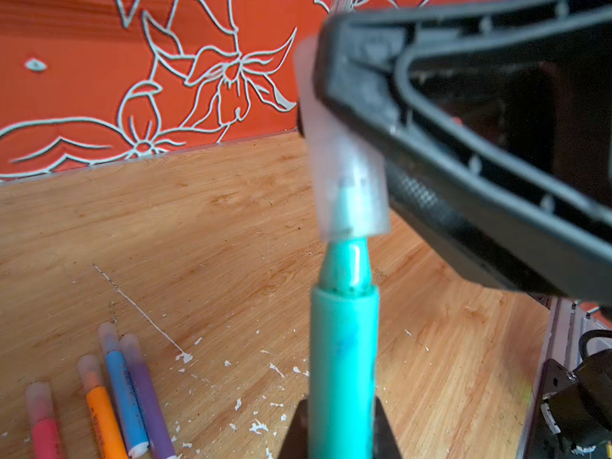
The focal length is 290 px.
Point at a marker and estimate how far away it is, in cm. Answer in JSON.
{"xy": [106, 427], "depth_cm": 25.3}
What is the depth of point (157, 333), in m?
0.332
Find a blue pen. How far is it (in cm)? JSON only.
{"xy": [134, 435], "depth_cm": 25.4}
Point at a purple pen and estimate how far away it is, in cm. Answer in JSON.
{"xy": [163, 451], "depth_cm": 25.3}
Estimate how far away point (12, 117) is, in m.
0.401
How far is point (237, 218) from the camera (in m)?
0.497
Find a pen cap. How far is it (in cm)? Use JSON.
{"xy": [355, 175], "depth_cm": 5.9}
